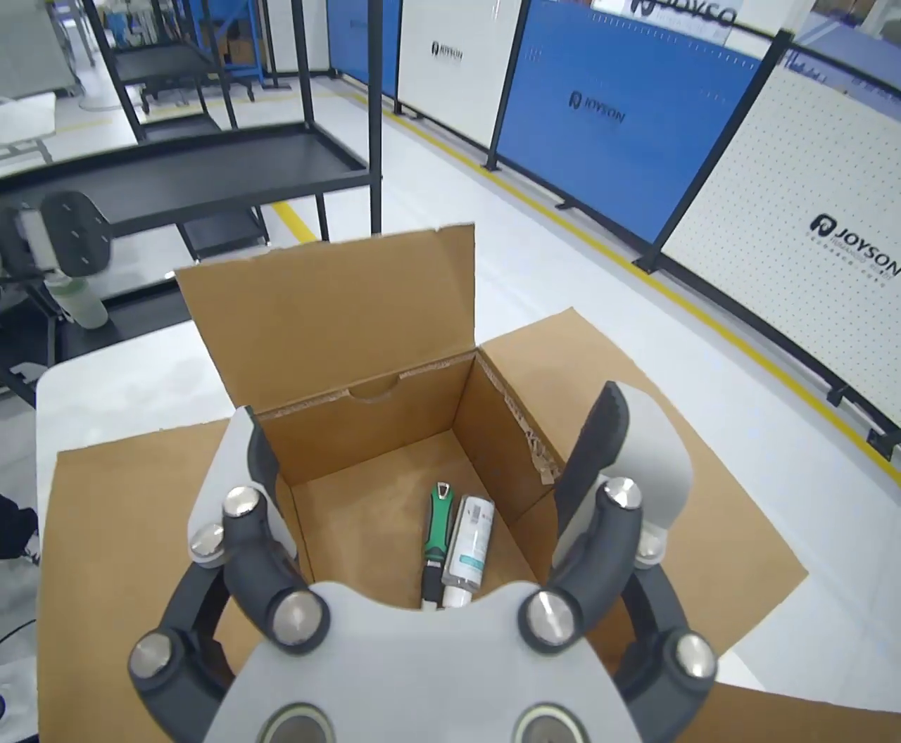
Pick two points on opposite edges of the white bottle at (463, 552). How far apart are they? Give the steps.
True size ≈ 3.8 cm
Edge pixels: (449, 549), (486, 557)
Size in pixels = √((486 − 449)² + (557 − 549)²) = 38 px
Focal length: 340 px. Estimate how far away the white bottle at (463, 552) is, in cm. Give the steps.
Depth = focal length × true size ÷ size in pixels = 340 × 3.8 ÷ 38 = 34.0 cm
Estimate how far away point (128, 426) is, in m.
0.420
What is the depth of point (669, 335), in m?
1.716
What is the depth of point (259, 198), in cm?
60.8
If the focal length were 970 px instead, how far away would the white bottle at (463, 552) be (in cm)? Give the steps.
Depth = focal length × true size ÷ size in pixels = 970 × 3.8 ÷ 38 = 97.0 cm
